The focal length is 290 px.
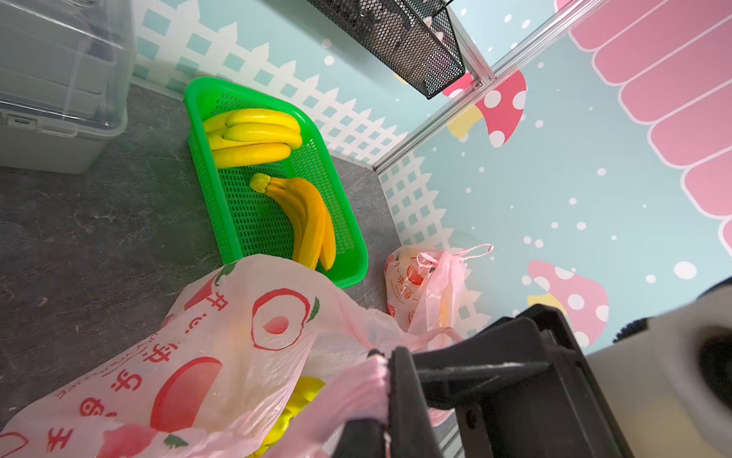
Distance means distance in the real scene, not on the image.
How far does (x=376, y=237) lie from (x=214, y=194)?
1.561 ft

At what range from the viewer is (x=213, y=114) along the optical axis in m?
0.537

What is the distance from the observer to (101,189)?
1.336 feet

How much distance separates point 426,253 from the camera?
66.5 centimetres

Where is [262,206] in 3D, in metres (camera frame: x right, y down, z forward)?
(-0.195, -0.041, 0.574)

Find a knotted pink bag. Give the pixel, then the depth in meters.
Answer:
(422, 290), 0.642 meters

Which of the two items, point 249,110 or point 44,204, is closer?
point 44,204

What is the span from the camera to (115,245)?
1.287 ft

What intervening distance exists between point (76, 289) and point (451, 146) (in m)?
0.836

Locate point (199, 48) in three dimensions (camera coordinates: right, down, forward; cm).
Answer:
(-29.0, -29.8, 52.6)

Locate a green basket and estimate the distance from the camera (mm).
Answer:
(201, 98), 481 mm

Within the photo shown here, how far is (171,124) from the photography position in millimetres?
518

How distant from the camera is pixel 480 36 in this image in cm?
67.7

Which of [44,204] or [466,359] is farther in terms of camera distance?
[44,204]

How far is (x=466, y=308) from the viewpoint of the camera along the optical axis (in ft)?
2.640

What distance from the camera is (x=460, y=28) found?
61.9 centimetres

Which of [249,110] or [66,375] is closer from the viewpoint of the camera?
[66,375]

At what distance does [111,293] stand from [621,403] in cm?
47.4

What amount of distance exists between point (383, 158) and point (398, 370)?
0.963m
